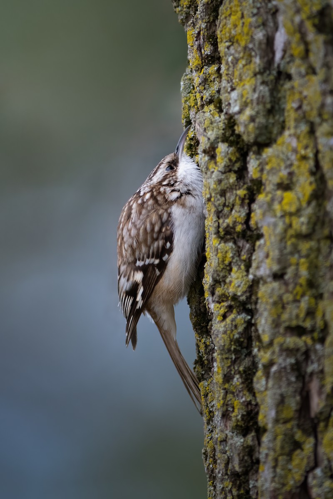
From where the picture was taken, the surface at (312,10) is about 18.0 centimeters away.
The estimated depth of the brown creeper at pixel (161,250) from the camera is 27.4 centimeters.
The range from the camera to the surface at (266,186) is 19.2 centimeters.
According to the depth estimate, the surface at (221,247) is 20.9 centimeters from the camera.
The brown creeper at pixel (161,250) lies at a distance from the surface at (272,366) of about 9.5 centimeters.
